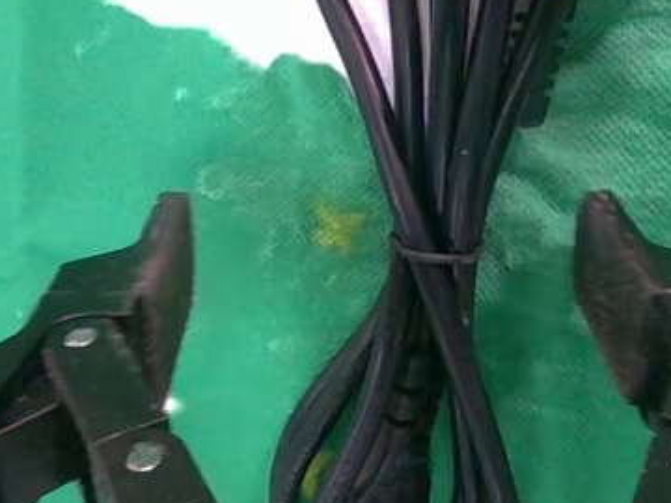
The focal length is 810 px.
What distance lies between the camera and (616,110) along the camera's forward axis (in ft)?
0.573

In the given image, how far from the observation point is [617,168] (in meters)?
0.177

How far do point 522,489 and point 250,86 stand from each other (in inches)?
4.65

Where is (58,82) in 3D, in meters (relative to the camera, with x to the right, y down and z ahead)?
(-0.072, -0.044, 0.208)

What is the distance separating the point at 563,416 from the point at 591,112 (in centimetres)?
7.2

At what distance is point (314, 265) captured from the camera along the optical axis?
201 mm

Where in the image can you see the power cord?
(442, 112)

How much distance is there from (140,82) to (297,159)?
0.148 feet

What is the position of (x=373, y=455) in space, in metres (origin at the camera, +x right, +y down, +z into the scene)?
(0.008, 0.043, 0.174)

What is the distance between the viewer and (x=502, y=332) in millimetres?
193

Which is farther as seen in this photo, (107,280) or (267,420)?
(267,420)

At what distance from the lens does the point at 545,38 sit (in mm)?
139

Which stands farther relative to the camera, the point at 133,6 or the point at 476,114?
the point at 133,6

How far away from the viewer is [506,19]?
0.450 ft

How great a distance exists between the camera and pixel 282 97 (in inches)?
7.61

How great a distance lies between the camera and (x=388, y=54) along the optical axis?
174mm

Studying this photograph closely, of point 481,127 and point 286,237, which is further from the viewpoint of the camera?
point 286,237
